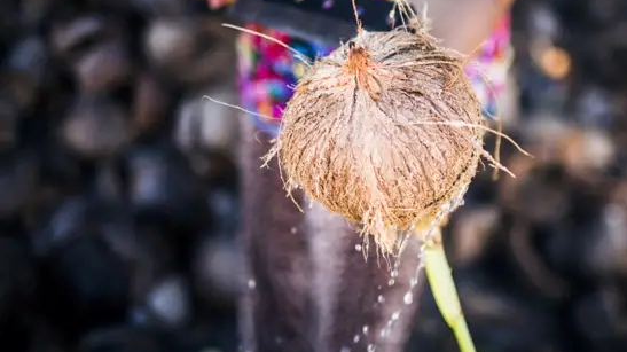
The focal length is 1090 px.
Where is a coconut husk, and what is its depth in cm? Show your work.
Location: (384, 132)
Edge pixels: (336, 212), (435, 40)
Size in the image = sqrt((435 - 336)^2 + (212 - 40)^2) = 198 px
True size ≈ 12.0 cm
Distance = focal length * true size / size in the image = 1090 * 12.0 / 198 = 66.1 cm
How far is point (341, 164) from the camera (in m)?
0.654
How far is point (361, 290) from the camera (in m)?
0.867
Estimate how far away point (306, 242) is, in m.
0.885
